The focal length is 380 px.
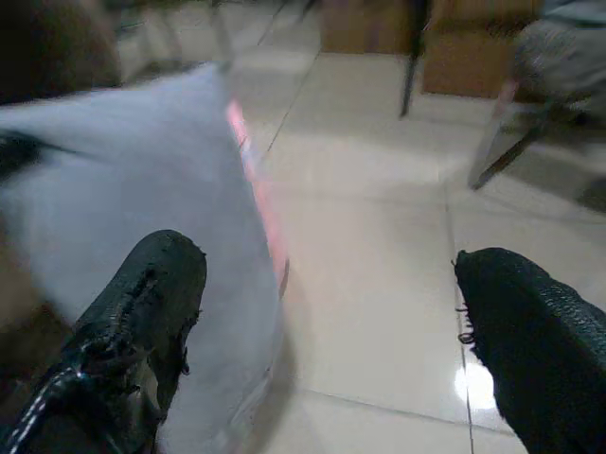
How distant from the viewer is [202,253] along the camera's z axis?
10.7 centimetres

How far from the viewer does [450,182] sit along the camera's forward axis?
1.025 meters

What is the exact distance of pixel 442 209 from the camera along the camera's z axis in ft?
3.104

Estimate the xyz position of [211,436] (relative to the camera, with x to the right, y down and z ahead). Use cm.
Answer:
(-11.1, 25.6, 46.5)

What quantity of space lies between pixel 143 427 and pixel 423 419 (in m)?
0.647

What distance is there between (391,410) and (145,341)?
0.642 m

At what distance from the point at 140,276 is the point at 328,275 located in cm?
76.2

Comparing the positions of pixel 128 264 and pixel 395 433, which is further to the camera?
pixel 395 433

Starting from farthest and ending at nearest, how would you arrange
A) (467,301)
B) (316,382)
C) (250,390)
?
1. (316,382)
2. (250,390)
3. (467,301)

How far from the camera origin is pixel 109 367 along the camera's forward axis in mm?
60

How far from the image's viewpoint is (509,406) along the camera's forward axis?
0.267 ft

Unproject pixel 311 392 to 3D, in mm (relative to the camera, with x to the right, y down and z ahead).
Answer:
(13, 284, 647)

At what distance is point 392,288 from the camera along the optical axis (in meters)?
0.792

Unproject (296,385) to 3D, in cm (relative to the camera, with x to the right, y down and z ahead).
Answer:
(-1.1, 27.5, 65.6)

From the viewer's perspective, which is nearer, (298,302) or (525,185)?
(298,302)

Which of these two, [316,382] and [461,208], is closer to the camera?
[316,382]

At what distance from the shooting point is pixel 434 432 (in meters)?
0.594

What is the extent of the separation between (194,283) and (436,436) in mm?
628

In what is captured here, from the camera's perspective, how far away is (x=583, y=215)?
90.4 centimetres

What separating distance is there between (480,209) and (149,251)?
0.975 meters

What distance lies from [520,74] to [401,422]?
0.698m

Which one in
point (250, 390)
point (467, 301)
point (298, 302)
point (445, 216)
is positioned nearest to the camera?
point (467, 301)

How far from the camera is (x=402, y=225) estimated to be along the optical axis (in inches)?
35.91
